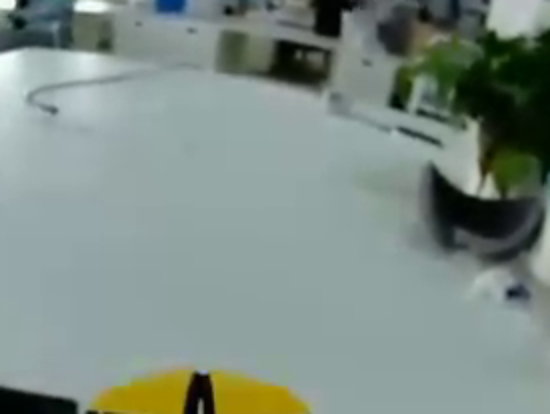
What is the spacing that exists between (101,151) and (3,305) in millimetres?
327

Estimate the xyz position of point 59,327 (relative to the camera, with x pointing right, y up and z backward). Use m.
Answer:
(-0.159, -0.095, -0.282)

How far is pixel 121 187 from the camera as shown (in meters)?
0.49

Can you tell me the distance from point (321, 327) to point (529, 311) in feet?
0.85

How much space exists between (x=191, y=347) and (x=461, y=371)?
0.23 metres

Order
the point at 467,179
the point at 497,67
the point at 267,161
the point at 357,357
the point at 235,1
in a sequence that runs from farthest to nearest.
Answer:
the point at 235,1, the point at 467,179, the point at 267,161, the point at 497,67, the point at 357,357

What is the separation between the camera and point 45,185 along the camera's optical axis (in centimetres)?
45.2

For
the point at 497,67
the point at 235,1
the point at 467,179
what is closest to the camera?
the point at 497,67

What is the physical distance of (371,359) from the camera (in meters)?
0.33

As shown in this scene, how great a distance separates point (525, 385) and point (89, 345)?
14.57 inches

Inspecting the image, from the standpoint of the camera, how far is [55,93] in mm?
764

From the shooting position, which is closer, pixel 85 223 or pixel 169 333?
pixel 169 333

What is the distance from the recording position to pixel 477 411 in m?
0.28

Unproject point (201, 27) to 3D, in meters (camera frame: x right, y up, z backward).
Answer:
(-0.476, 1.220, -2.658)

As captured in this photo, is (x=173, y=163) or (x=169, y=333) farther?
(x=173, y=163)

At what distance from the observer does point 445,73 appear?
561mm

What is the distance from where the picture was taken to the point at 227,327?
0.33 meters

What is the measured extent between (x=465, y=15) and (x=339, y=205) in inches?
222.84

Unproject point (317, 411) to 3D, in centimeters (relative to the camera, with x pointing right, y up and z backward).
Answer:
(3.4, -14.2, -27.2)

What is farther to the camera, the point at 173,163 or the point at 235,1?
the point at 235,1

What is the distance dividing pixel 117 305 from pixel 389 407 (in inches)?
8.95

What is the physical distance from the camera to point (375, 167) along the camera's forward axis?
710mm

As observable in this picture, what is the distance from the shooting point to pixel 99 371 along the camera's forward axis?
0.849 ft
